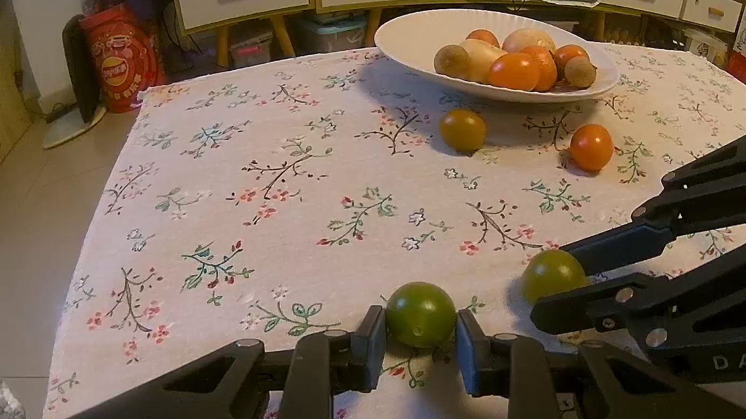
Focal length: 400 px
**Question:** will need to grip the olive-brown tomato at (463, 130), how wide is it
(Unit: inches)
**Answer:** 1.2 inches wide.

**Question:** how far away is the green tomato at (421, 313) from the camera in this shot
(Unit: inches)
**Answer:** That's 5.9 inches.

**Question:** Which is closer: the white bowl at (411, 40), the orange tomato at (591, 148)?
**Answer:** That would be the orange tomato.

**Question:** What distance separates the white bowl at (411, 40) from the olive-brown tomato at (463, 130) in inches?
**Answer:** Estimated: 5.6 inches.

